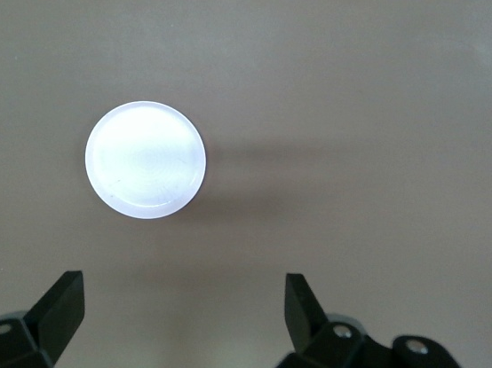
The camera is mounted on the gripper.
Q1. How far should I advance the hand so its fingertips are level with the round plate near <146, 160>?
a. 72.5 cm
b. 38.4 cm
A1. b.

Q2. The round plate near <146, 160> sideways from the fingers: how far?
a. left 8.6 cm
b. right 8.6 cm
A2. a.

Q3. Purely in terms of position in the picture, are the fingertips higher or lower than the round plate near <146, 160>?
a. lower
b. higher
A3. a.

